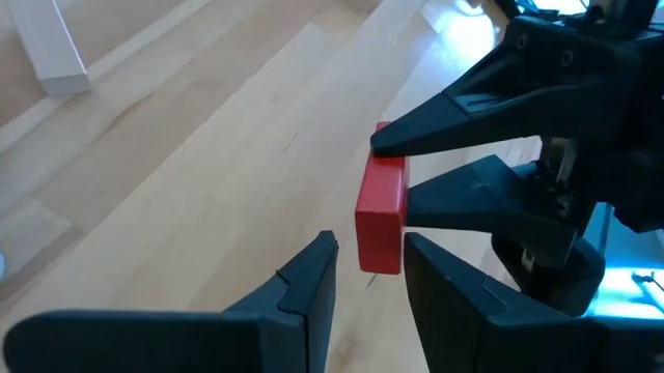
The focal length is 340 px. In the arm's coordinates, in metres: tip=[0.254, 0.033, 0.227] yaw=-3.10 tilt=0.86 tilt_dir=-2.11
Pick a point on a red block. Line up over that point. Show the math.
Red block: at (381, 213)
Where the gripper would land: (207, 287)
Error right in the picture ≈ 0.002 m
Error up in the picture ≈ 0.011 m
Picture right, in the arm's axes = (cos(yaw), sin(yaw)) = (cos(-3.10), sin(-3.10)) = (-0.999, -0.042)
Picture up, in the arm's axes = (-sin(yaw), cos(yaw)) = (0.042, -0.999)
Move = error right × picture right + error up × picture up = 0.002 × (-0.999, -0.042) + 0.011 × (0.042, -0.999) = (-0.002, -0.011) m
Goal = tip + move = (0.254, 0.033) + (-0.002, -0.011) = (0.252, 0.022) m
Length of the move = √((-0.002)² + (-0.011)²) = 0.011 m
Already lined up (within 0.02 m)? 0.011 < 0.02, so yes
